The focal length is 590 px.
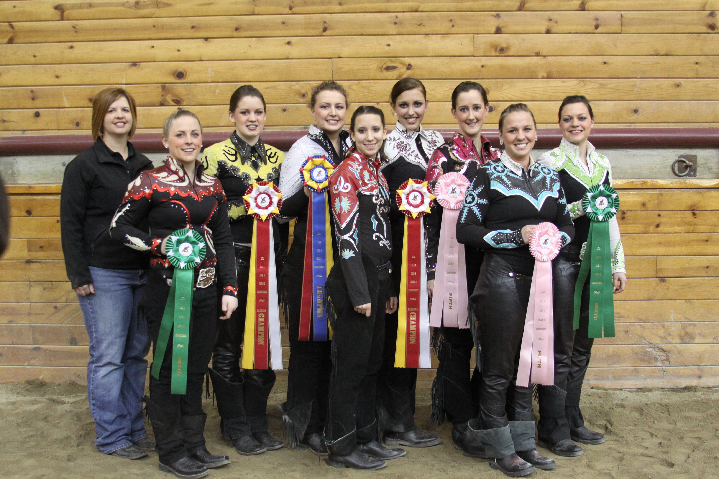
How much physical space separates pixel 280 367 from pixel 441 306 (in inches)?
33.6

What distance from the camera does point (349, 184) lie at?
2.60 m

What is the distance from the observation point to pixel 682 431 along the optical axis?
321 cm

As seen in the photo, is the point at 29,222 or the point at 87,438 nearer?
the point at 87,438

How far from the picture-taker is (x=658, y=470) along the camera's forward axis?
2.75m

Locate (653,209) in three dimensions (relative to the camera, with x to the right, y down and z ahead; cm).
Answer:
(187, -19, 377)

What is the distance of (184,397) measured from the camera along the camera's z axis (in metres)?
2.67

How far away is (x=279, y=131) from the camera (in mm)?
3779

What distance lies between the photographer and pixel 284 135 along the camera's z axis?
12.3ft

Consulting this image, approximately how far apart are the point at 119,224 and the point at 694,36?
3713mm

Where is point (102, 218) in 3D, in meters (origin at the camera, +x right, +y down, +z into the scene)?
(-1.24, -0.10, 2.86)

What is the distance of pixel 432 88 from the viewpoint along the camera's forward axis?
12.6ft

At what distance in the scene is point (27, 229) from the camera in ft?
12.2

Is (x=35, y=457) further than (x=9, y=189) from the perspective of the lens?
No

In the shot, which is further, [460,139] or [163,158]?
[163,158]

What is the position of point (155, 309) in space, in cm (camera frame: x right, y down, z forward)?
(-89, 31, 260)

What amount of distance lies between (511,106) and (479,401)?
1413 millimetres

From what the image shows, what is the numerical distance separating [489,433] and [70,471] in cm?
193

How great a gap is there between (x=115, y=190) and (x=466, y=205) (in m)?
1.67

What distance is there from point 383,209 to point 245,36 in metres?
1.83

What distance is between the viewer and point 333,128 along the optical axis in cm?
292
